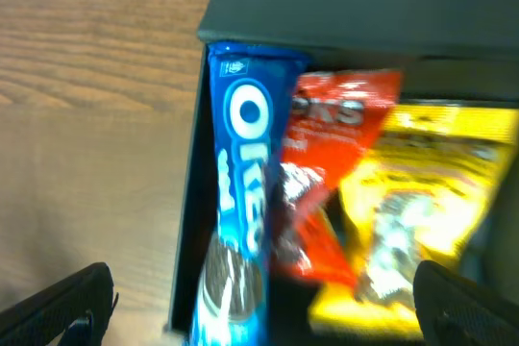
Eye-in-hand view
If the jaws kept going straight ahead, would they pass within 5 cm of the packet located at 418,191? True or false? -> False
how far is the packet located at 418,191 in front of gripper along the direction its pointing
Round it. -> 9 cm or so.
